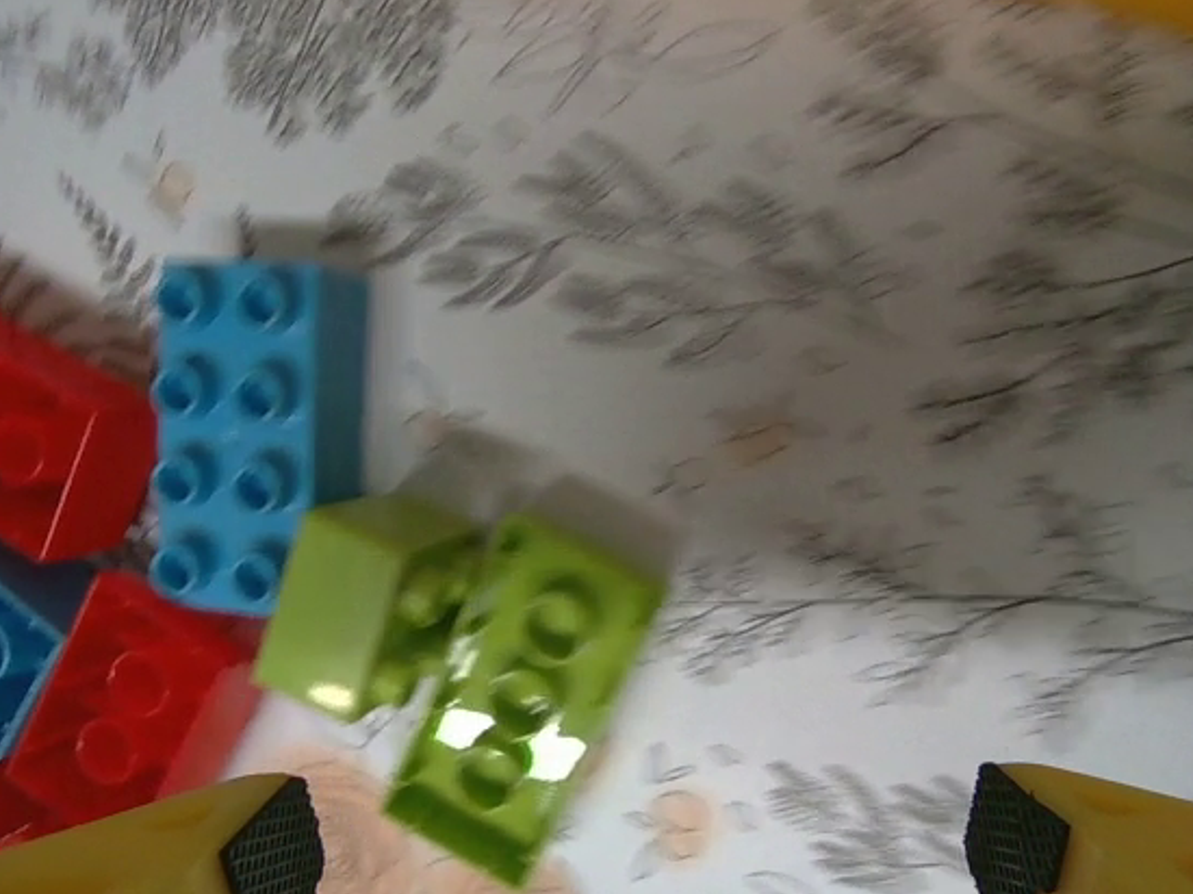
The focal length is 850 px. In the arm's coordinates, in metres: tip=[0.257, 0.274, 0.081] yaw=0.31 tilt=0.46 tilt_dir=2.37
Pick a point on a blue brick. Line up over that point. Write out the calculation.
Blue brick: at (259, 389)
Spot straight below the gripper: (717, 664)
Gap right in the image ≈ -0.078 m
Gap up in the image ≈ 0.052 m
Image right, in the arm's axes = (cos(yaw), sin(yaw)) = (cos(0.31), sin(0.31)) = (0.952, 0.305)
Image up, in the arm's axes = (-sin(yaw), cos(yaw)) = (-0.305, 0.952)
Move = gap right * image right + gap up * image up = -0.078 * (0.952, 0.305) + 0.052 * (-0.305, 0.952) = (-0.090, 0.026) m
Goal = tip + move = (0.257, 0.274) + (-0.090, 0.026) = (0.167, 0.300) m
Distance to move = sqrt((-0.090)^2 + 0.026^2) = 0.094 m
Lined up before the move (within 0.02 m)? 0.094 >= 0.02, so no
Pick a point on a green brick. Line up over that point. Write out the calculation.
Green brick: at (552, 628)
Spot straight below the gripper: (717, 664)
Gap right in the image ≈ -0.029 m
Gap up in the image ≈ 0.008 m
Image right, in the arm's axes = (cos(yaw), sin(yaw)) = (cos(0.31), sin(0.31)) = (0.952, 0.305)
Image up, in the arm's axes = (-sin(yaw), cos(yaw)) = (-0.305, 0.952)
Move = gap right * image right + gap up * image up = -0.029 * (0.952, 0.305) + 0.008 * (-0.305, 0.952) = (-0.030, -0.001) m
Goal = tip + move = (0.257, 0.274) + (-0.030, -0.001) = (0.227, 0.273) m
Distance to move = sqrt((-0.030)^2 + (-0.001)^2) = 0.030 m
Lined up before the move (within 0.02 m)? 0.030 >= 0.02, so no
